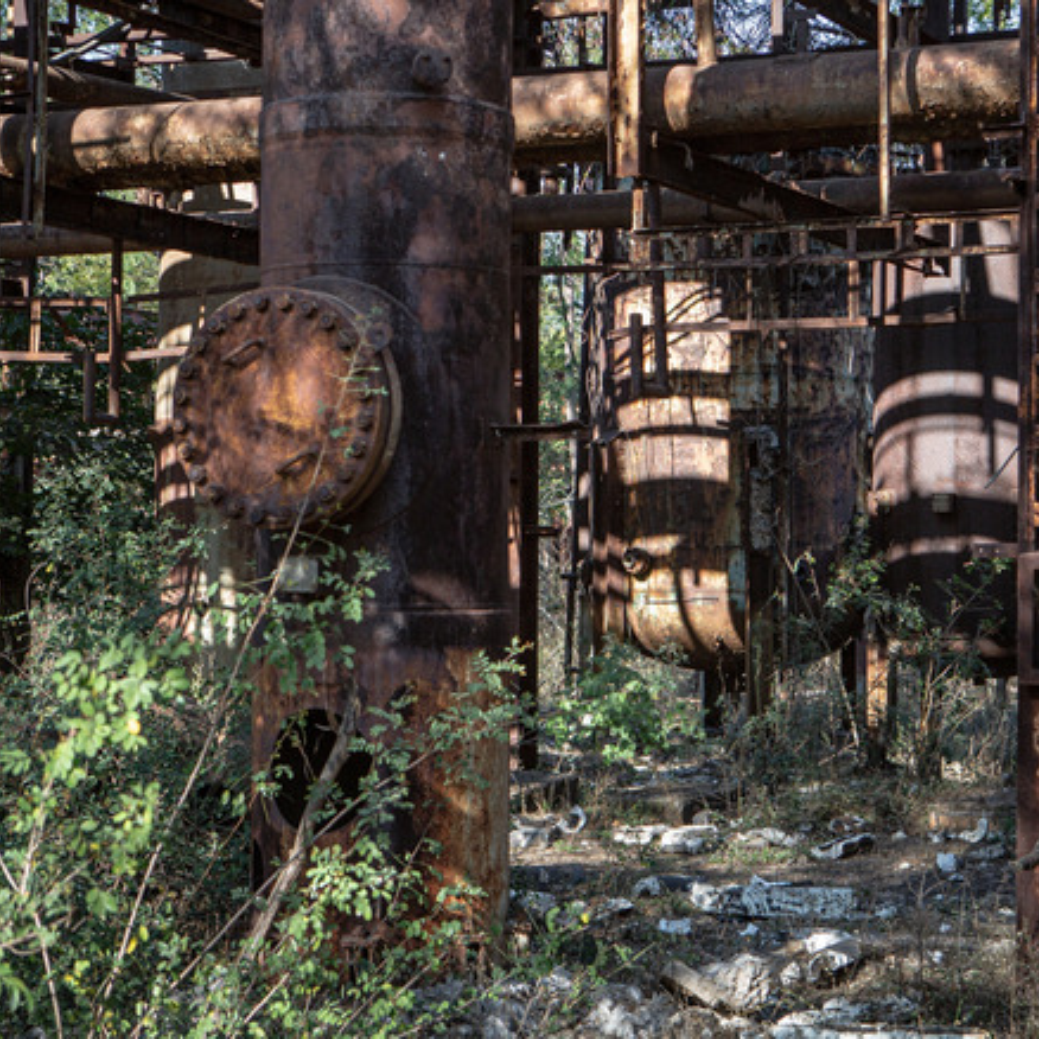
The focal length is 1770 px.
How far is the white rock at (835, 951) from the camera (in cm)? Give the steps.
Edges: (803, 950), (861, 950)
True size ≈ 25.3 cm
Size in pixels = 861 - 803 = 58 px
Distance from the camera = focal length · true size / size in pixels = 1770 · 25.3 / 58 = 772.1 cm
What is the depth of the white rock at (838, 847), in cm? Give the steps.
Edges: (811, 857), (874, 840)
True size ≈ 40.7 cm
Size in pixels = √((874 - 811)² + (857 - 840)²) = 65 px
Distance from the camera = focal length · true size / size in pixels = 1770 · 40.7 / 65 = 1108.3 cm
